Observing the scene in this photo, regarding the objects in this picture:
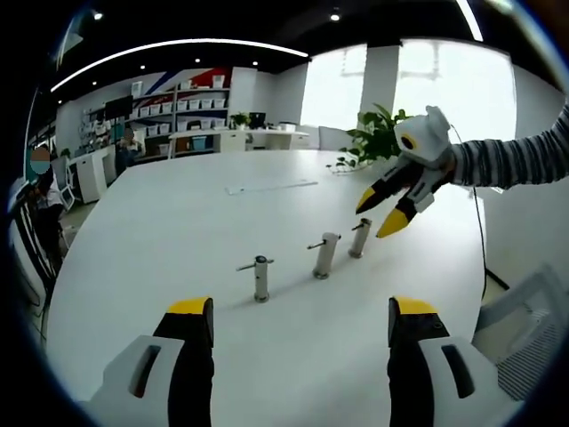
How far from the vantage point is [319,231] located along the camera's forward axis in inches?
14.14

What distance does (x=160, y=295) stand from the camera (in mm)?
177

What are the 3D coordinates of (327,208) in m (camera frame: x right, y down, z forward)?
(0.076, -0.024, 0.460)

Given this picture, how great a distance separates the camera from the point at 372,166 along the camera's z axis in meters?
0.80

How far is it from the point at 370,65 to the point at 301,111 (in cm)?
223.6

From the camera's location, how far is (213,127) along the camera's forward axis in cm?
398.2

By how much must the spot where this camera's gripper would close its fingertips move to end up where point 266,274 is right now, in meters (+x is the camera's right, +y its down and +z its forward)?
(-0.035, 0.000, 0.074)

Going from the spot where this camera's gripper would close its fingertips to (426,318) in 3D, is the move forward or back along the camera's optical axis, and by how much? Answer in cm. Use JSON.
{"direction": "back", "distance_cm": 4.5}

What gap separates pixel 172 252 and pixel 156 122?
540.3 cm

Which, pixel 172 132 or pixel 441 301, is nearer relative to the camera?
pixel 441 301

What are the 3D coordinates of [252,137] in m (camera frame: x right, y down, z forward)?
(-1.059, -1.959, 4.197)

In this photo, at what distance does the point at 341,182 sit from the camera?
2.209 feet

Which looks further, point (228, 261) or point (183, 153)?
point (183, 153)

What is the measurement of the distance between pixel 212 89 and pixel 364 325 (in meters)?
5.56

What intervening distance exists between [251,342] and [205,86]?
220.81 inches

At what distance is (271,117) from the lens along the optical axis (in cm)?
523.6

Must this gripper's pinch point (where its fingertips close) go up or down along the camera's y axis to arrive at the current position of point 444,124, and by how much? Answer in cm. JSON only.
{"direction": "up", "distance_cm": 17.6}

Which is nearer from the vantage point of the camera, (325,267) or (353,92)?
(325,267)

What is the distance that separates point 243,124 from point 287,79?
8.784 feet

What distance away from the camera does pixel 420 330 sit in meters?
0.06

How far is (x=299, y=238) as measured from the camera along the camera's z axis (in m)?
0.33

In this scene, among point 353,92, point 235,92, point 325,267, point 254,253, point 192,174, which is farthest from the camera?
point 235,92

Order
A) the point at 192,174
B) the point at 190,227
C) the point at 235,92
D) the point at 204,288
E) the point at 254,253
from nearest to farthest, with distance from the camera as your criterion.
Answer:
the point at 204,288
the point at 254,253
the point at 190,227
the point at 192,174
the point at 235,92

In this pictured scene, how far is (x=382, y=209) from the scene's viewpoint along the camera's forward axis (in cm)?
50.1

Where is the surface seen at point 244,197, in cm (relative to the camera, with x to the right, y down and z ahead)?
(-12.9, -5.0, 45.6)

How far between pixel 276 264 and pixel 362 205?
6.17 inches

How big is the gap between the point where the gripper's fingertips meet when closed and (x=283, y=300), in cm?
10.8
